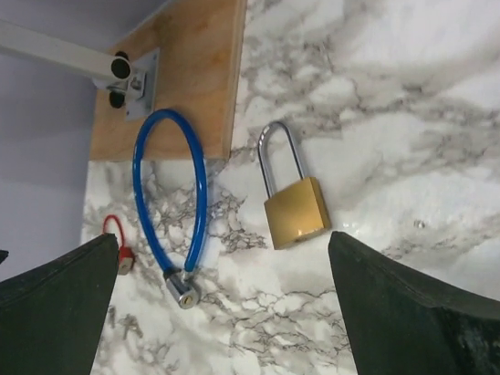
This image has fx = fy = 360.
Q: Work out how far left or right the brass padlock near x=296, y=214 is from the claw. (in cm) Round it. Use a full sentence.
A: The left-right offset of the brass padlock near x=296, y=214 with respect to the end effector is 6 centimetres to the right.
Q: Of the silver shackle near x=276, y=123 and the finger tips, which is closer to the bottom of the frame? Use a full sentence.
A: The finger tips are nearer the bottom of the frame than the silver shackle near x=276, y=123.
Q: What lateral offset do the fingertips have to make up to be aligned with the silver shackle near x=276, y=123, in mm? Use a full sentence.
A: The TCP must translate sideways to align with the silver shackle near x=276, y=123, by 44 millimetres to the right.
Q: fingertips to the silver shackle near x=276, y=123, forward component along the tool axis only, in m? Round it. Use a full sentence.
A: In the gripper's forward direction, the gap from the tips to the silver shackle near x=276, y=123 measures 0.18 metres.
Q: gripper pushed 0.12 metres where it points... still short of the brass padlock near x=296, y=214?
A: No
